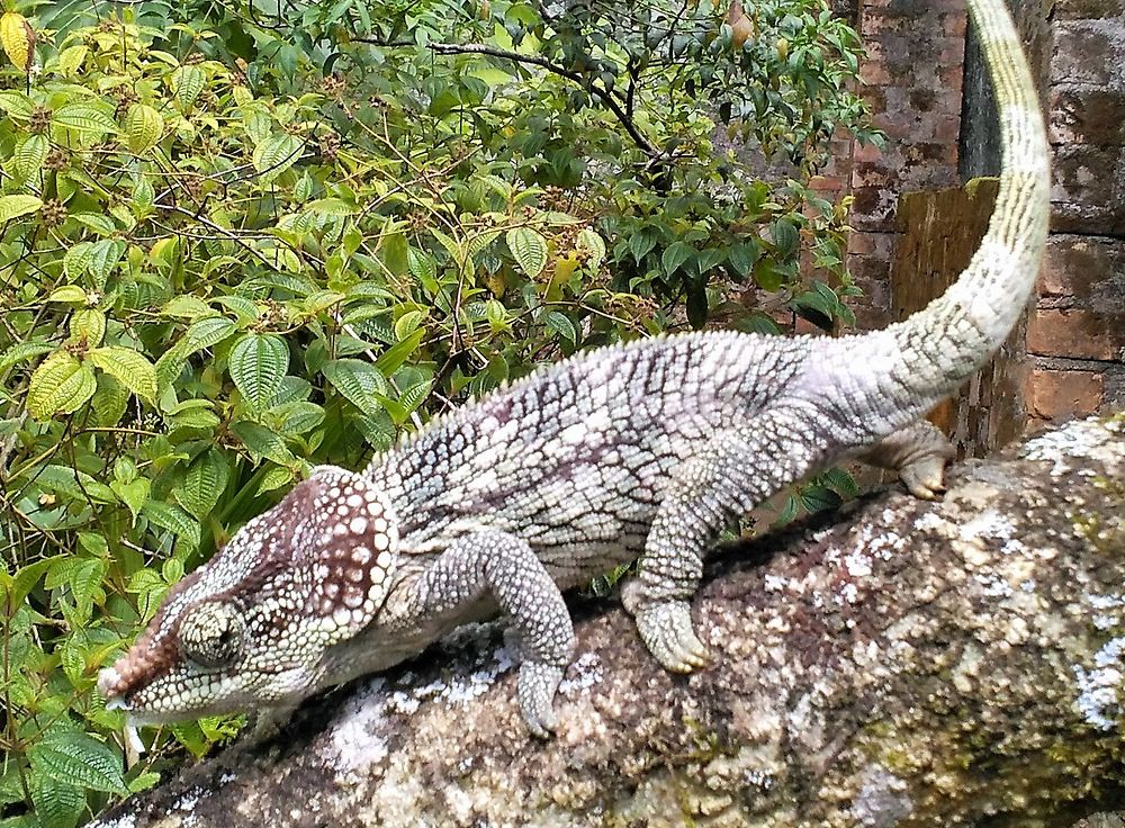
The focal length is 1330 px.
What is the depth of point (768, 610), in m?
0.393
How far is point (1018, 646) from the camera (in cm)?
37.2
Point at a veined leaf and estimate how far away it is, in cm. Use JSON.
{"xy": [77, 761], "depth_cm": 40.6}
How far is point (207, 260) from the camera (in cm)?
53.4
